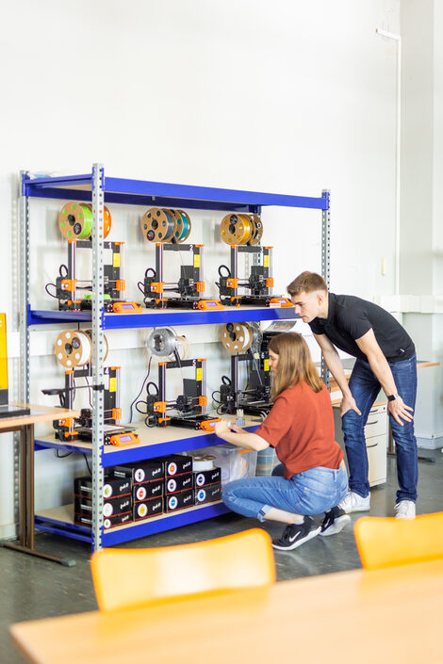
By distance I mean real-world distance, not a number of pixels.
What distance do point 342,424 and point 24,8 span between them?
2873 mm

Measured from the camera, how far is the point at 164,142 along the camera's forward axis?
16.8ft

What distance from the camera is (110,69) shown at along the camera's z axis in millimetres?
4789

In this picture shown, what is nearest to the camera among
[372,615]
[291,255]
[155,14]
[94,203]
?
[372,615]

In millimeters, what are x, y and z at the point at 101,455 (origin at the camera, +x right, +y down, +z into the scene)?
(-584, 600, 4074)

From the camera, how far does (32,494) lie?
4.09 metres

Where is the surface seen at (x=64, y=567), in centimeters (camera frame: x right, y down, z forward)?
(-76, 113, 403)

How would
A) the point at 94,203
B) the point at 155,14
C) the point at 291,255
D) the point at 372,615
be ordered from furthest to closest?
the point at 291,255, the point at 155,14, the point at 94,203, the point at 372,615

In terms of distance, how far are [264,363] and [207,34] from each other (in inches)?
84.6

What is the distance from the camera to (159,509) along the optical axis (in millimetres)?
4590

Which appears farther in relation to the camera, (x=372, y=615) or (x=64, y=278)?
(x=64, y=278)

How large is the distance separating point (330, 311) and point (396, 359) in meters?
0.49

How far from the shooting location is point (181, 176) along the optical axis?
5258mm

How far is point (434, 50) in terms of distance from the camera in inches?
275

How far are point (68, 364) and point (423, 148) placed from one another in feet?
13.5

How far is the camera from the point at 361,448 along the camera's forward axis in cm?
493

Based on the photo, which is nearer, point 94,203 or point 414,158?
point 94,203

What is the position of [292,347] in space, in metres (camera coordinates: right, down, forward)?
(0.35, 0.07, 4.15)

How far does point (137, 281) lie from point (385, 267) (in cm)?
289

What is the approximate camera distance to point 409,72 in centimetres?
716

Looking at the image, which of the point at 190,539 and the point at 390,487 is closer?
the point at 190,539

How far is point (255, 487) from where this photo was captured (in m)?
4.33

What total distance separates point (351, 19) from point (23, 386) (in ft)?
13.5
